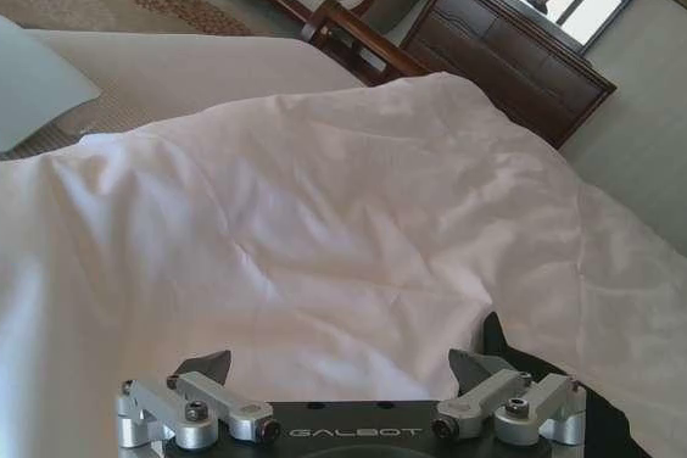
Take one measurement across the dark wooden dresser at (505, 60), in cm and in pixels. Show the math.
Physical span: about 108.1 cm
Edges: (425, 9), (589, 113)
Apparent span = sqrt((589 - 425)^2 + (113 - 9)^2) = 194 px
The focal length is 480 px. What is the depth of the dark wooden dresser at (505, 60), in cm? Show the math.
Depth = focal length * physical span / apparent span = 480 * 108.1 / 194 = 267.5 cm
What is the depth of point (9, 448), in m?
0.177
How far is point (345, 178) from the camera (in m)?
0.511
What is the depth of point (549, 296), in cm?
59.2
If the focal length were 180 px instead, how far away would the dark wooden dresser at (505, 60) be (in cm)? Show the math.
Depth = focal length * physical span / apparent span = 180 * 108.1 / 194 = 100.3 cm
